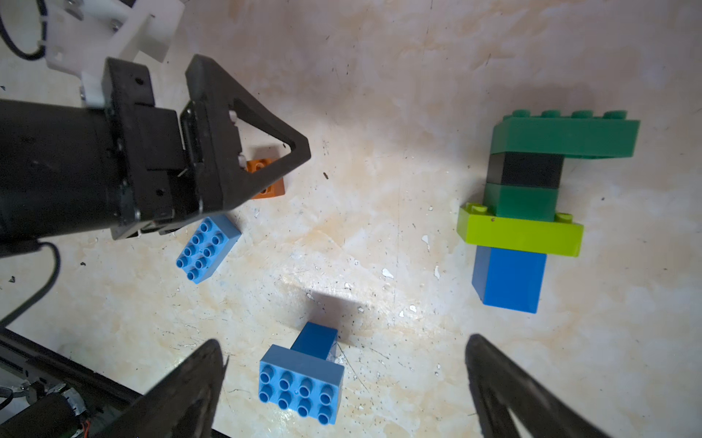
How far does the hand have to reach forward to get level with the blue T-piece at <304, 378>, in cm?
4.9 cm.

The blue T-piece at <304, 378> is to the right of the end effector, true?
Nope.

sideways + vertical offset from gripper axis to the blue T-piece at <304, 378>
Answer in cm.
Left 3.0 cm, down 9.8 cm.

